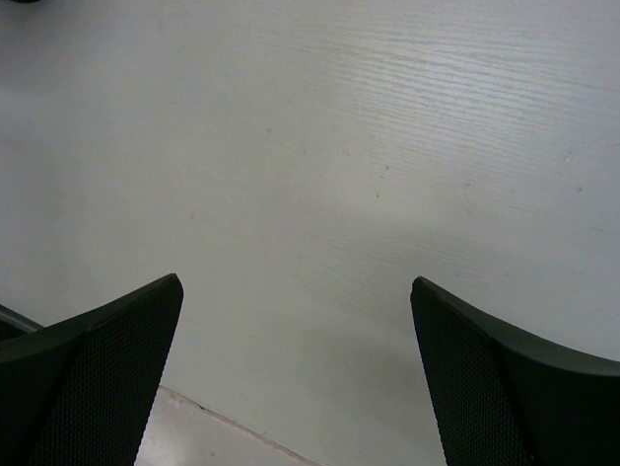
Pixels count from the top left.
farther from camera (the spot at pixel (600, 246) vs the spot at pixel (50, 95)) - the spot at pixel (50, 95)
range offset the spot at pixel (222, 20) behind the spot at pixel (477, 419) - 277 mm
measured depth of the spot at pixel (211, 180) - 387 mm
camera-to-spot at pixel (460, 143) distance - 305 mm
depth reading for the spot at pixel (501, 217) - 299 mm
